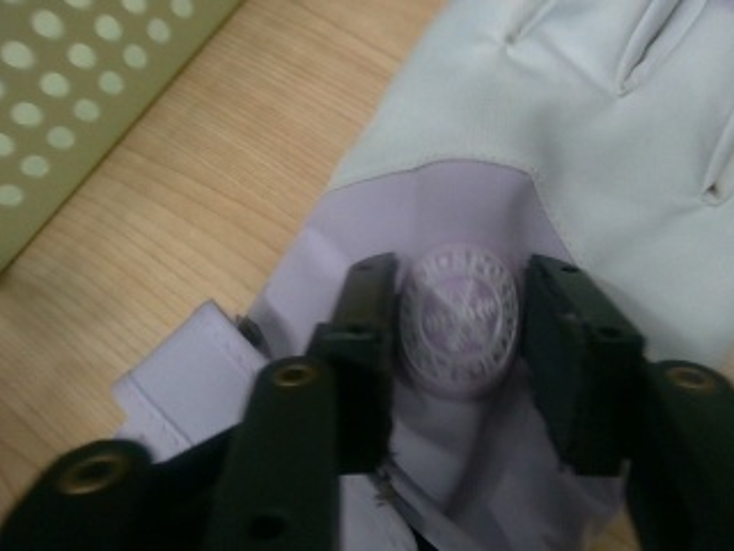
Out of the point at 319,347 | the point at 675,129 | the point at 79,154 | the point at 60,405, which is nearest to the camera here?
the point at 319,347

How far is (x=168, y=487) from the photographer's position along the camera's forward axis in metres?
0.06

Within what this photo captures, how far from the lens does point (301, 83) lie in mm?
219

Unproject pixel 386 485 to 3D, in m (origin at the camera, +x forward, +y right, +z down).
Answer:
(0.089, 0.004, 0.038)

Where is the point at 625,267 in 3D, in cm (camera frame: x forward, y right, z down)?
(11.3, 6.1, -0.2)

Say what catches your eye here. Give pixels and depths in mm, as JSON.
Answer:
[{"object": "top glove", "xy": [615, 150], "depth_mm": 129}, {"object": "round embossed logo", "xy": [459, 315], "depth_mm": 94}]

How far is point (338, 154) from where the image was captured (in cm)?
20.2

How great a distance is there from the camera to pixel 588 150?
0.13 metres

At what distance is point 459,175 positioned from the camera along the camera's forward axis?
113 mm

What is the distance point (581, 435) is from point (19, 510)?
70 millimetres

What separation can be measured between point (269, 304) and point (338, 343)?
54mm

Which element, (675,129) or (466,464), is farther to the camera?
(675,129)

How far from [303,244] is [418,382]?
0.05 meters

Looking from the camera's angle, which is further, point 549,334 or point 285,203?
point 285,203

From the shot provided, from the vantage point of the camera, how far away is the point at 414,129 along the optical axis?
0.13 metres

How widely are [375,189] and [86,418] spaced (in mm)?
149

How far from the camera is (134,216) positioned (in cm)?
21.8

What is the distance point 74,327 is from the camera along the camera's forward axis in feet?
0.68
